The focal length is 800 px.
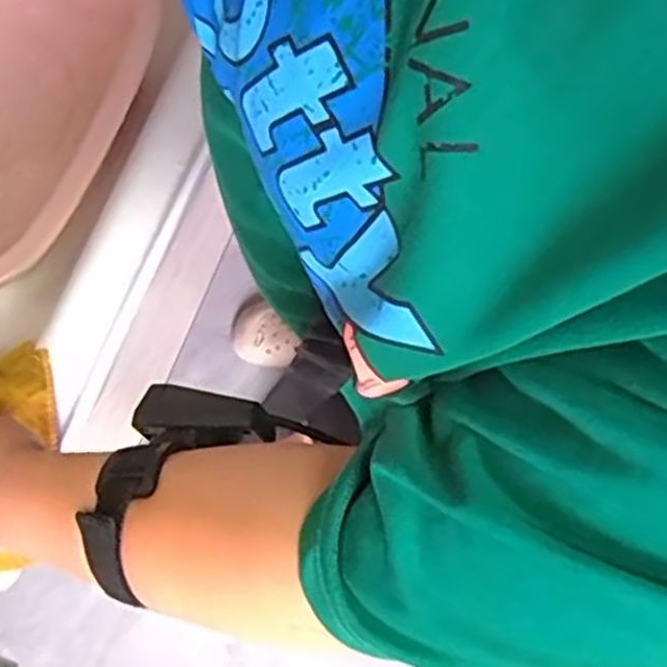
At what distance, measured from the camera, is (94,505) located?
1.169 feet

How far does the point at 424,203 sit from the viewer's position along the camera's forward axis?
0.199 meters

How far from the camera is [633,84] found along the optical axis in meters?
0.159

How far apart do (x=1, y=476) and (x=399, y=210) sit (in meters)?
0.296

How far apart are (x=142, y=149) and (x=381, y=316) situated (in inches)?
18.63

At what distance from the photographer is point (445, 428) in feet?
0.784

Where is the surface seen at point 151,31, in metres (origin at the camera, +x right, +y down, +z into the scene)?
(-0.152, -0.248, 0.647)

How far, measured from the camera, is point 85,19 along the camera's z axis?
73.7 centimetres

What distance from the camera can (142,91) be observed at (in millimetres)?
649

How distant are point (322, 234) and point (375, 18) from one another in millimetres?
68

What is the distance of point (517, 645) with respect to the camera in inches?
9.08

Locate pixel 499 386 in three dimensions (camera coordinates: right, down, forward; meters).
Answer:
(0.041, 0.014, 0.214)

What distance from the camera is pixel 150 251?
23.93 inches

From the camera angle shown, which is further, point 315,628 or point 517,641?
point 315,628

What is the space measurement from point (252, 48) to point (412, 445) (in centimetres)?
12.7

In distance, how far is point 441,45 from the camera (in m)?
0.182

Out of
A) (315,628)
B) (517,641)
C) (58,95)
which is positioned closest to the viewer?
(517,641)

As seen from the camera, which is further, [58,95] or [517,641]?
[58,95]

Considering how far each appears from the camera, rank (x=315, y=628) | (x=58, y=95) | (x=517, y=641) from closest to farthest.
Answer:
(x=517, y=641)
(x=315, y=628)
(x=58, y=95)

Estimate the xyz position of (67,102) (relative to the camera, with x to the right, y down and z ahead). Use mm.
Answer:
(-254, -218, 732)

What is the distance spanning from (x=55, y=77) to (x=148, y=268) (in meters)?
0.259

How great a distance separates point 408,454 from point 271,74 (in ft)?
0.388
